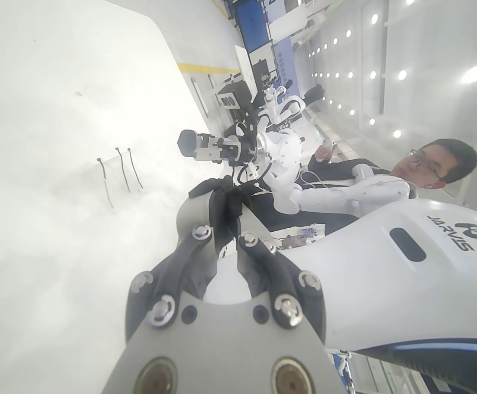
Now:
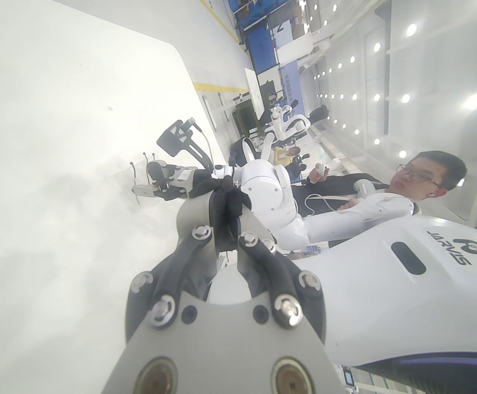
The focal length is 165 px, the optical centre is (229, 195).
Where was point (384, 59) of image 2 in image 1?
[382, 32]
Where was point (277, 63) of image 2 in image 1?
[270, 40]
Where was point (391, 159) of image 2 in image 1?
[386, 140]
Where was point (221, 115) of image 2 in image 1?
[213, 98]
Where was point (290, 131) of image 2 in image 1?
[284, 114]
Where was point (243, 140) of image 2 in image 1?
[237, 125]
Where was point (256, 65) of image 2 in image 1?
[248, 42]
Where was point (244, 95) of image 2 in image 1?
[236, 76]
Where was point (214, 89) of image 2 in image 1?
[203, 70]
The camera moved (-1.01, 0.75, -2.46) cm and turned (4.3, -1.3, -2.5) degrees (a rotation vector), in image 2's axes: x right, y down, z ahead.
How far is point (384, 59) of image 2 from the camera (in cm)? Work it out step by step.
Same point in image 1: (382, 32)
Lens distortion: small
With the camera's turn undone = (382, 32) rotated by (-4.3, 1.3, 2.5) degrees = (385, 58)
Parallax in x = 385 − 384 = 1 px, too small to triangulate
Depth by eye ≈ 399.6 cm
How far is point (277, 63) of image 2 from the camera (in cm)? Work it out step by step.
Same point in image 1: (270, 40)
Lens distortion: small
With the camera's turn undone = (270, 40) rotated by (-4.3, 1.3, 2.5) degrees = (277, 63)
Parallax in x = 277 − 277 = 0 px, too small to triangulate
Depth by eye ≈ 509.3 cm
